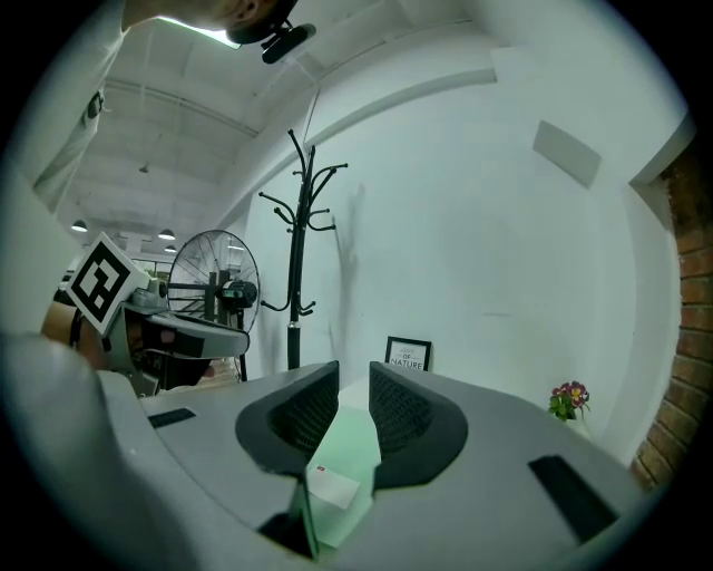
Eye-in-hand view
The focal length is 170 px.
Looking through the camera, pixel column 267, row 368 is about 113 centimeters away.
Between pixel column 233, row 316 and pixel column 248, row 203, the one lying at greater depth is pixel column 248, row 203.
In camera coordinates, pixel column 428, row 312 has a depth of 53 centimeters.
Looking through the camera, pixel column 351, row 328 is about 71 centimeters away.
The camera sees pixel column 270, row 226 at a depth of 124 centimeters.
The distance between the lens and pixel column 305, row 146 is 101 centimeters.
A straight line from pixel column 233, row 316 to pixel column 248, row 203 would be 169 centimeters long.
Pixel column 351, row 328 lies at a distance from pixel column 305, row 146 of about 127 centimeters.
